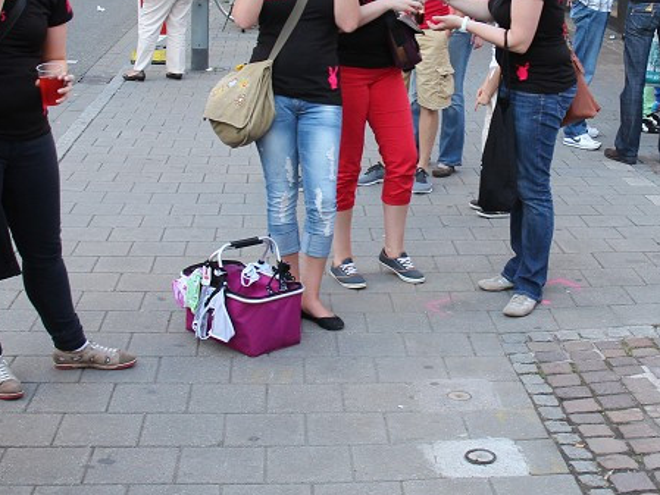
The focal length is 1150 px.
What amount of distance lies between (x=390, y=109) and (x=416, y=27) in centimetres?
42

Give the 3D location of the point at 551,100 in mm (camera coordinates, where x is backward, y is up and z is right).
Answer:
(-5367, 696, 1050)

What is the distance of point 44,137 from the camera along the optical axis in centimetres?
452

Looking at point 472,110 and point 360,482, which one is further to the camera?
point 472,110

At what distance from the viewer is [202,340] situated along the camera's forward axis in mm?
5144

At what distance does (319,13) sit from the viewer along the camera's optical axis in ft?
16.7

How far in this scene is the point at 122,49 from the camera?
1507 centimetres

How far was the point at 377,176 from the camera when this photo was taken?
797 cm

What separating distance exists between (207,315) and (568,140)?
17.0 feet

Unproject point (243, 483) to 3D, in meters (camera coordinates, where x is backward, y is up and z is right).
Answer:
(-3.91, -0.77, -0.27)

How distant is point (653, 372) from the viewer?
15.8 feet

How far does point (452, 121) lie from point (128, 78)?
4.96m

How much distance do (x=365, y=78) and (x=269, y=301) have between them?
4.21 ft

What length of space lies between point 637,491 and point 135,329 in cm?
243

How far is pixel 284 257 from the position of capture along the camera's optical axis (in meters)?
5.35

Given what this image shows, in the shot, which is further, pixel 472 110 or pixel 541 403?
pixel 472 110

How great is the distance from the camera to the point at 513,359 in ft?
16.4

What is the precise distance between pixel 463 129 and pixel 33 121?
4386 mm

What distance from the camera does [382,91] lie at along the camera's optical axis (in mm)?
5597

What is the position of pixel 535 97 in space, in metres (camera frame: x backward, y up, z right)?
(-5.37, 0.71, 0.97)
